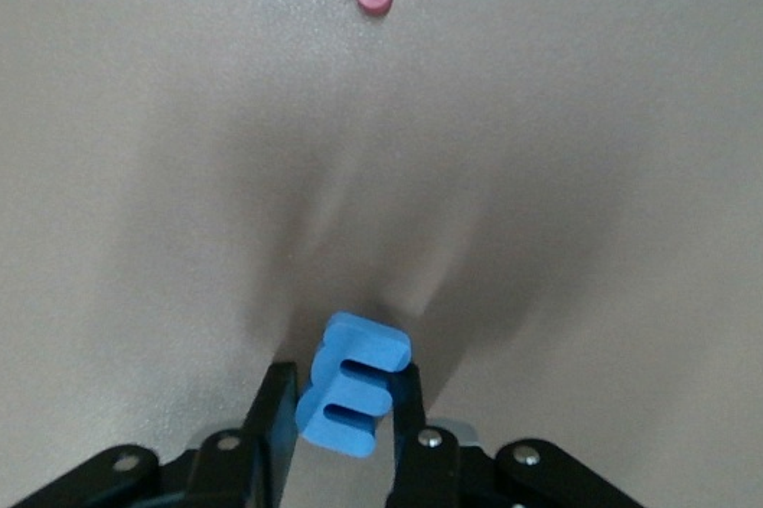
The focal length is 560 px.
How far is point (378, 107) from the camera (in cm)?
14.1
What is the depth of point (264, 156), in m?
0.14
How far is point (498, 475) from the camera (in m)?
0.11
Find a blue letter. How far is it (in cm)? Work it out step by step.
Position in the image: (354, 387)
Opposite edges: (328, 448), (375, 323)
Size in pixels = √((375 - 328)² + (448 - 323)²) = 134 px
True size ≈ 3.6 cm
Distance = focal length · true size / size in pixels = 560 · 3.6 / 134 = 15.0 cm
